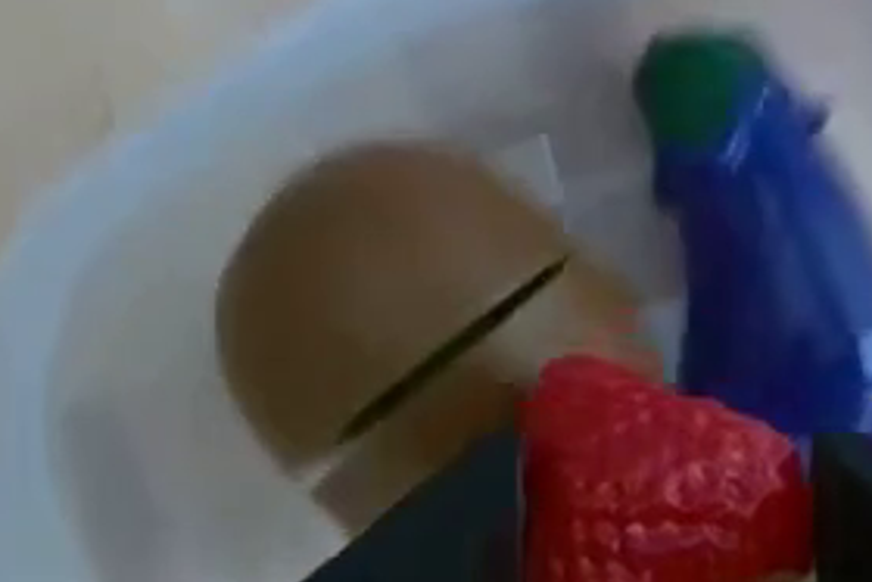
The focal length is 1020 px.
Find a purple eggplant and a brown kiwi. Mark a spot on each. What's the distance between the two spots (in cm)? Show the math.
Purple eggplant: pixel (767, 266), depth ≈ 14.1 cm
Brown kiwi: pixel (384, 312), depth ≈ 11.8 cm
Difference across the image ≈ 4.9 cm
Depth difference = 14.1 - 11.8 = 2.3 cm
Straight-line distance = √(difference across the image² + depth difference²) = √(4.9² + 2.3²) = 5.4 cm
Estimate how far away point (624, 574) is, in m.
0.096
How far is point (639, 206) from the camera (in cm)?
17.8
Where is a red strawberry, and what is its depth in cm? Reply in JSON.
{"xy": [652, 508], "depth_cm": 9.6}
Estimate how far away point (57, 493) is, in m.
0.171
